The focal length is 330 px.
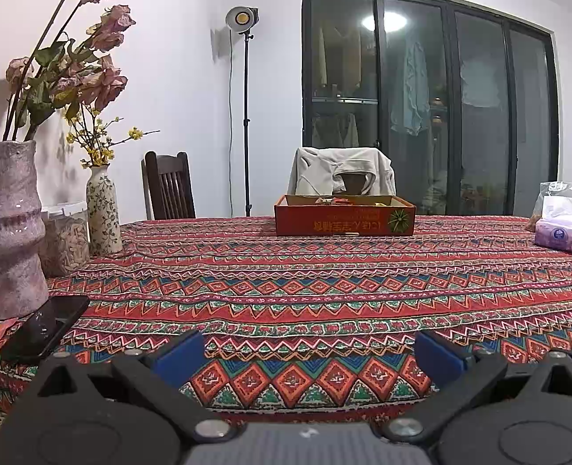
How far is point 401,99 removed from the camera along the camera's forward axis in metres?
2.245

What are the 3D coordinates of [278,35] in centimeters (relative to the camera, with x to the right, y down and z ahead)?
(-7.7, -137.6, 202.0)

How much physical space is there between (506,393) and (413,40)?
271.5 centimetres

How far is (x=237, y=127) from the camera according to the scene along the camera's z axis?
6.766 ft

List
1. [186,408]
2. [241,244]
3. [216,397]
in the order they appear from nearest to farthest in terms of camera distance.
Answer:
1. [186,408]
2. [216,397]
3. [241,244]

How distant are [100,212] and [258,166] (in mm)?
1605

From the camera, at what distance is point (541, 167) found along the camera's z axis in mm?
2285

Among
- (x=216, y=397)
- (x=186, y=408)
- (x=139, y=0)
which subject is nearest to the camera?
(x=186, y=408)

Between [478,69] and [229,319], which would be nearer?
[229,319]

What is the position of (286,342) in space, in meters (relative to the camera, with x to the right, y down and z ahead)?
(-0.001, 0.108, 0.316)

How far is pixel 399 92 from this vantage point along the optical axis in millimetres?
2231

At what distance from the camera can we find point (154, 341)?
31.6 cm

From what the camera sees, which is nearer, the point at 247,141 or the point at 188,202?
the point at 188,202

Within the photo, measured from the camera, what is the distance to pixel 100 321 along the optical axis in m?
0.352

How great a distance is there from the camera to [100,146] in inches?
24.15

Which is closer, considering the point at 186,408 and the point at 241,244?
the point at 186,408

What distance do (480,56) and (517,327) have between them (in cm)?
271.1

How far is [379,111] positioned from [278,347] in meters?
2.302

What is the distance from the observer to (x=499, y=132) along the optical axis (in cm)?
221.9

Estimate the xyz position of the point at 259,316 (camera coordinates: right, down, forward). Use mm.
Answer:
(-32, 97, 377)

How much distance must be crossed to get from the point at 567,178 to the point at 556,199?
2.404 meters

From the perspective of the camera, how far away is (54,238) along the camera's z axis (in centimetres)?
49.1

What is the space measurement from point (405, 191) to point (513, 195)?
0.995 meters
